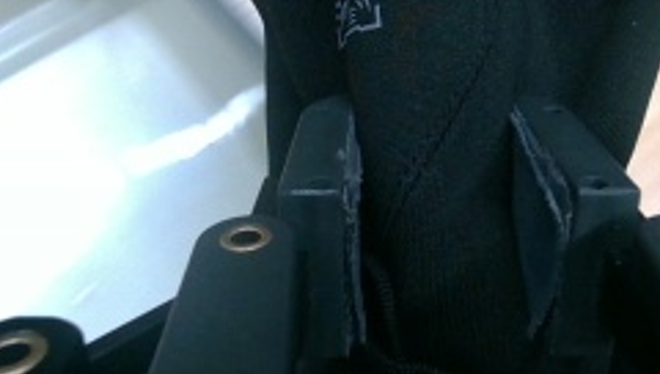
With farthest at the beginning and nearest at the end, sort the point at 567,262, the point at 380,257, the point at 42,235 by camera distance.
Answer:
the point at 42,235 → the point at 380,257 → the point at 567,262

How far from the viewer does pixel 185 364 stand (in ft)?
0.190

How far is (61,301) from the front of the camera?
0.785 ft

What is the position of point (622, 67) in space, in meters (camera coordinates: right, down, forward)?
(0.056, -0.023, 0.107)

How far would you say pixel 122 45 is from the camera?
0.912 feet

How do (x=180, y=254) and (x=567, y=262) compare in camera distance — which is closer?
(x=567, y=262)

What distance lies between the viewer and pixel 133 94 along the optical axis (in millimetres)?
270

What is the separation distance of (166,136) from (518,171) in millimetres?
198

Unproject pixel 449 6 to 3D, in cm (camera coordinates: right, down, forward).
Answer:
(2.0, -3.0, 9.6)

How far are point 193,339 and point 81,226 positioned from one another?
0.678ft

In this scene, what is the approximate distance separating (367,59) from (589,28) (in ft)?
0.144

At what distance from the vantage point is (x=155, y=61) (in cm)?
27.7

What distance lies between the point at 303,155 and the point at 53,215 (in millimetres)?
192

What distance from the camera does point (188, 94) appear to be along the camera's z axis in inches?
10.74

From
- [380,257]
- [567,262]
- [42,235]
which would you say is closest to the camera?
[567,262]

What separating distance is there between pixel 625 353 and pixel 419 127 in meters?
0.046

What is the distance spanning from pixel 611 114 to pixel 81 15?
0.248m

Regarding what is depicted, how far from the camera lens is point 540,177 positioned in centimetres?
8.7

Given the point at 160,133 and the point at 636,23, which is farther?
the point at 160,133

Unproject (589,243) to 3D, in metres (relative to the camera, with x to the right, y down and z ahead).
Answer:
(0.036, 0.008, 0.079)

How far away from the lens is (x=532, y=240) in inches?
3.63

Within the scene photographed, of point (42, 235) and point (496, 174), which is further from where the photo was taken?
point (42, 235)

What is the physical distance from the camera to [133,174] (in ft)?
0.846
